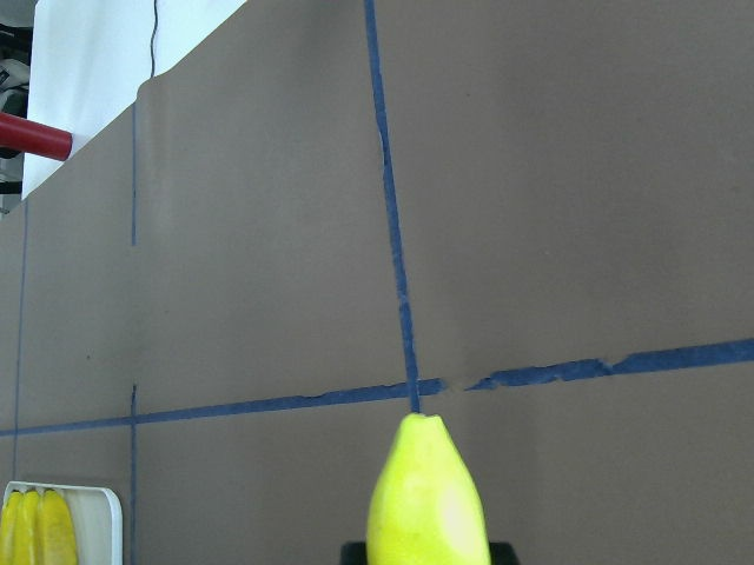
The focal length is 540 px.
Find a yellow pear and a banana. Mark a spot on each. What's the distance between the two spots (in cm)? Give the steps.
Yellow pear: pixel (425, 520), depth ≈ 12.8 cm
Banana: pixel (55, 538), depth ≈ 65.9 cm
Difference across the image ≈ 47.8 cm
Depth difference = 65.9 - 12.8 = 53.1 cm
Straight-line distance = √(difference across the image² + depth difference²) = √(47.8² + 53.1²) = 71.4 cm
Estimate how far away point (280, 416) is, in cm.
44.8
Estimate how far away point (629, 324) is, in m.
0.28
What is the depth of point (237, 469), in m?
0.48
